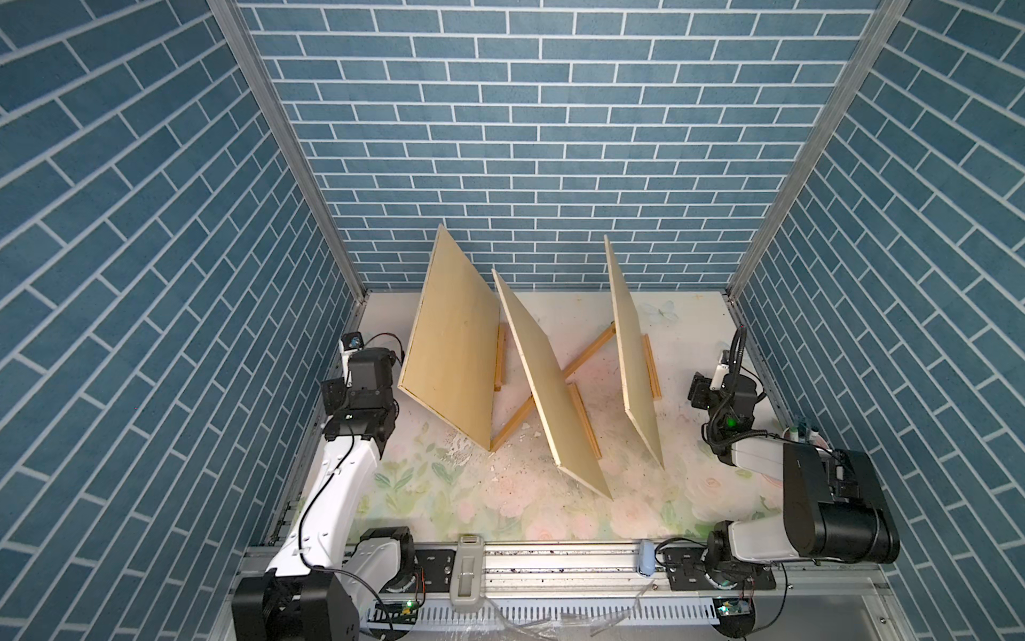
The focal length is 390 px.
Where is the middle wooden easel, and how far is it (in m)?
(498, 382), 0.966 m
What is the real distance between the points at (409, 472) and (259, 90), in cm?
85.5
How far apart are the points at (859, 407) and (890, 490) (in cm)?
15.5
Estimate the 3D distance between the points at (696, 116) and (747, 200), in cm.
30.3
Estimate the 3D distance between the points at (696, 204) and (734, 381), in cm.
51.8
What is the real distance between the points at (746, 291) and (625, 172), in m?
0.58
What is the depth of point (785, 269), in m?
1.03
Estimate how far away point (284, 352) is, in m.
0.89
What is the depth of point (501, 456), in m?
0.91
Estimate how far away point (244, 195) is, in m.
0.77
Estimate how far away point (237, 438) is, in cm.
75.1
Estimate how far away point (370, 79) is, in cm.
80.6
